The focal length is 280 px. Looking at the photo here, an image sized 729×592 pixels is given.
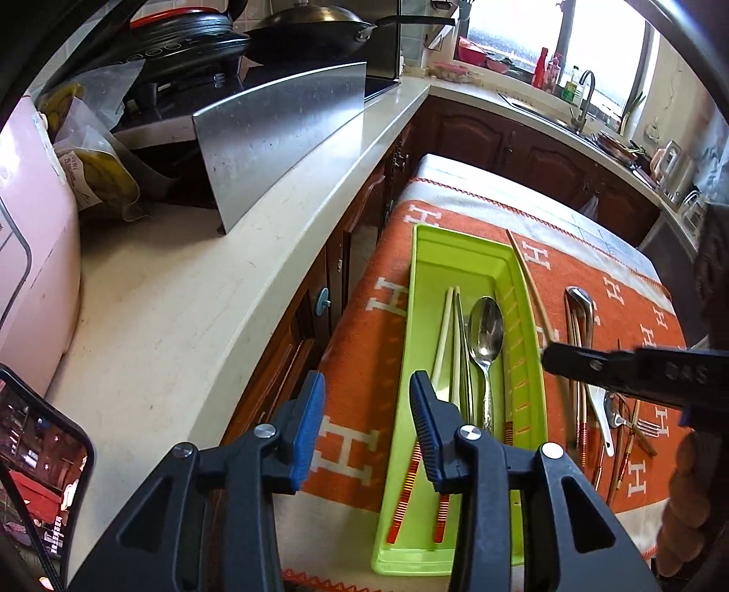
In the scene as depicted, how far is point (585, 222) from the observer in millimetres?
450

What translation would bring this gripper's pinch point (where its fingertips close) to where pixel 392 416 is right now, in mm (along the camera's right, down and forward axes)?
(24, 49, 76)

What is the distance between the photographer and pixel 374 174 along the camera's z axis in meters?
0.46

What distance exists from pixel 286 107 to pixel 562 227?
0.49 meters

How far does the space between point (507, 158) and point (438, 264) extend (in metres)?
0.83

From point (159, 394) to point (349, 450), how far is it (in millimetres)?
137

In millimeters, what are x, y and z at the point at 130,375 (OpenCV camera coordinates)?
(-128, 37, 112)

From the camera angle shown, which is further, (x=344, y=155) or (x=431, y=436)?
(x=344, y=155)

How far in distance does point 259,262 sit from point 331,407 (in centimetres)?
12.1

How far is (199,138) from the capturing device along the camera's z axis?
0.376 feet

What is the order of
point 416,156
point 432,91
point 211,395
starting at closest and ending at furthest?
point 211,395 → point 432,91 → point 416,156

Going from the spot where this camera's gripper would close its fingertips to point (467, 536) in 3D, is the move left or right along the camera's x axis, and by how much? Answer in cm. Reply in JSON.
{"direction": "right", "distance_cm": 2.2}

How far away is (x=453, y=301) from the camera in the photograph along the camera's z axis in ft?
0.90

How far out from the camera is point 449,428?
0.08 meters

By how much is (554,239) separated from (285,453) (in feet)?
1.58

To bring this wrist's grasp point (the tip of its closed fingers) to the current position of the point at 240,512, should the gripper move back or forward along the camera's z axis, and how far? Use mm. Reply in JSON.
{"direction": "back", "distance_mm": 84}

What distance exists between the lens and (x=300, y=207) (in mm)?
197

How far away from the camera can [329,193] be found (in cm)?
21.1

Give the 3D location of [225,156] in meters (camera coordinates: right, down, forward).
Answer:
(-0.087, -0.097, 0.143)

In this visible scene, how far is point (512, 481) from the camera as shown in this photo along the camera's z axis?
6.2 centimetres

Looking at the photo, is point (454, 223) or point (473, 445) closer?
point (473, 445)

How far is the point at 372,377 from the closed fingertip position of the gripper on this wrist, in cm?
9.7

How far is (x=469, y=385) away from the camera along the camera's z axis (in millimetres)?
221

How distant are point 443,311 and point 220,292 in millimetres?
202

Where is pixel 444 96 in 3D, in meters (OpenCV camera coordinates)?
(0.274, -0.712, 0.706)

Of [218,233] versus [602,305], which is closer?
[218,233]

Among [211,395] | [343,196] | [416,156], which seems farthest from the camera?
[416,156]
